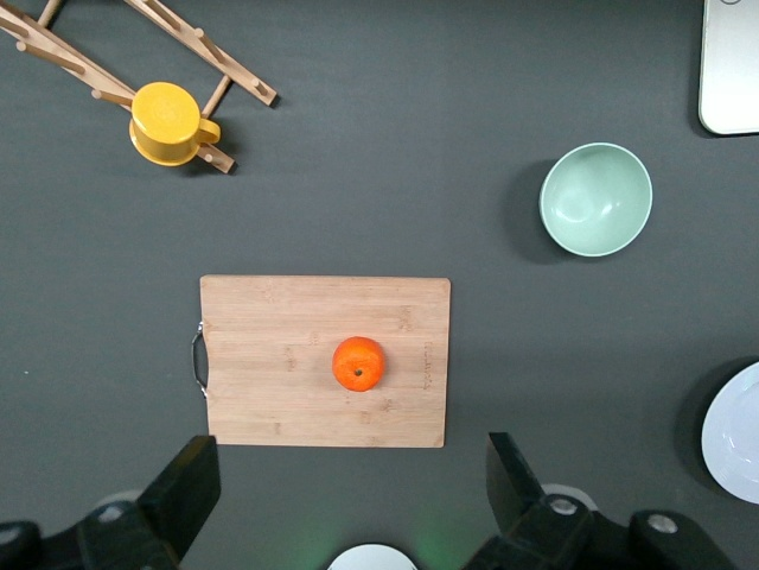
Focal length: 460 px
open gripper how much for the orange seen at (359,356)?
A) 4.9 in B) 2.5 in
B) 2.5 in
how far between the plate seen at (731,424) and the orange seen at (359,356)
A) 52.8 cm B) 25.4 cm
A) 52.8 cm
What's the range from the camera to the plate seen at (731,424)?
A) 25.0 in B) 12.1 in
A) 25.0 in
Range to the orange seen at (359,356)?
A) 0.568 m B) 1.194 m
A) 0.568 m
